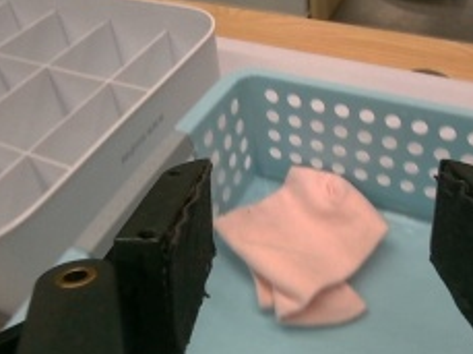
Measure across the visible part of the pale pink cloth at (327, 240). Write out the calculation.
Real size ≈ 8.1 cm
Edges: (257, 287), (374, 209)
Size in the image = √((374 − 257)² + (287 − 209)²) = 141 px
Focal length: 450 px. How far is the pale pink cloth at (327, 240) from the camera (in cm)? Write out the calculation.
Depth = focal length × real size / size in the image = 450 × 8.1 / 141 = 25.9 cm
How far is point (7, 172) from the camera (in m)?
0.261
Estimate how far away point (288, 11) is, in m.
1.581
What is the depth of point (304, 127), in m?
0.281
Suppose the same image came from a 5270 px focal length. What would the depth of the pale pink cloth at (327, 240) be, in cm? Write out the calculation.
Depth = focal length × real size / size in the image = 5270 × 8.1 / 141 = 302.7 cm
